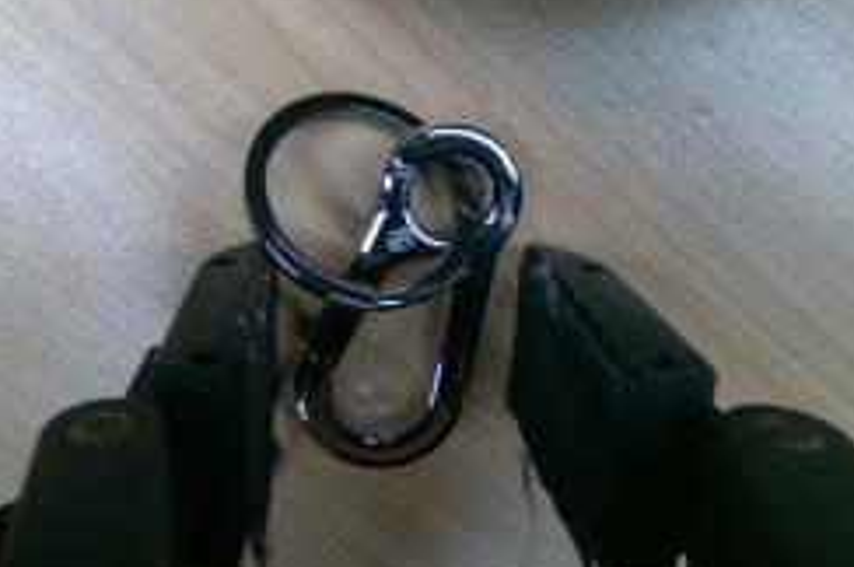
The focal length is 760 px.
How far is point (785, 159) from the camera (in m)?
0.10
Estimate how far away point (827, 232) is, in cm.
10.6
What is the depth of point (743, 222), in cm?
10.6
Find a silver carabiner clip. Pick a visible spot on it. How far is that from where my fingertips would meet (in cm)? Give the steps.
Where the fingertips would meet: at (394, 323), depth: about 11.2 cm
Silver carabiner clip: at (456, 148), depth: about 8.8 cm
Ahead = object depth - fingertip depth = 8.8 - 11.2 = -2.4 cm
Right of the fingertips: about 0.5 cm
Down from the fingertips: about -2.2 cm
Straight-line distance = sqrt(ahead^2 + right^2 + down^2) = sqrt((-2.4)^2 + 0.5^2 + (-2.2)^2) = 3.3 cm
